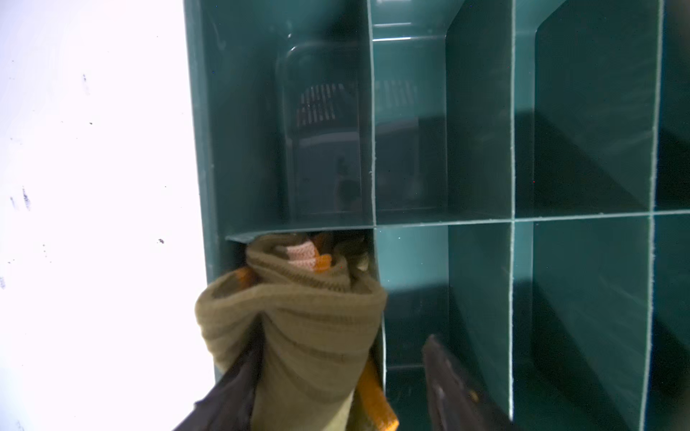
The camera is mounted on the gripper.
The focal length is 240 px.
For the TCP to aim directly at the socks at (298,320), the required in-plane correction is 0.5 inches left and 1.0 inches up.
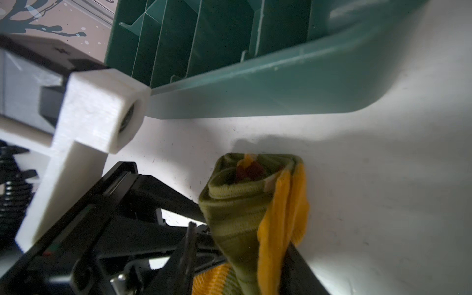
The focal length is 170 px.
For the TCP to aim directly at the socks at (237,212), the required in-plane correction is 0.1 inches right and 0.4 inches up.
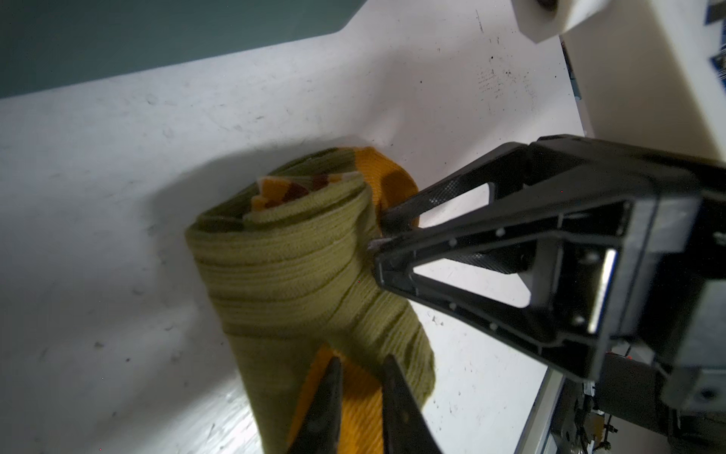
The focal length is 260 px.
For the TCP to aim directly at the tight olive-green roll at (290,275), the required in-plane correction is 1.0 inches left and 1.2 inches up.
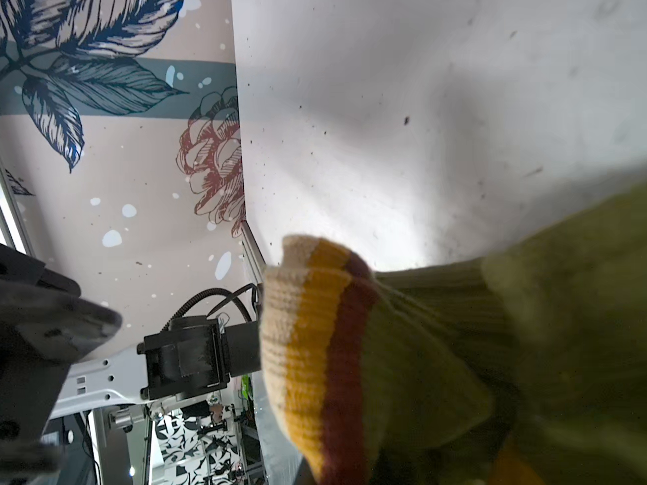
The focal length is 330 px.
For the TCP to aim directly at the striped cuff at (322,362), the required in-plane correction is 0.1 inches left and 1.4 inches up.
